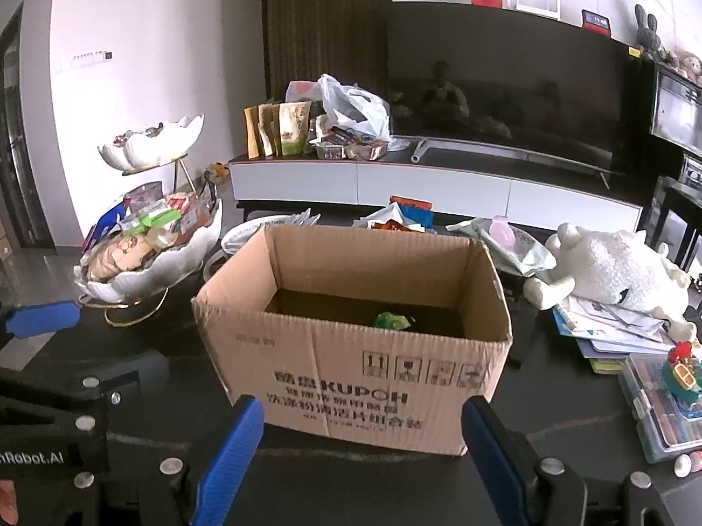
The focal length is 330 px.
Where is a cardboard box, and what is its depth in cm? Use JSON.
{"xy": [283, 318], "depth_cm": 21.0}
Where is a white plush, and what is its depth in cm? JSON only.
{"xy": [603, 267], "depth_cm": 36.9}
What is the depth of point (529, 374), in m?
0.354
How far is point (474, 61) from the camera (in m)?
1.118
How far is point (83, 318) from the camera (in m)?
0.454
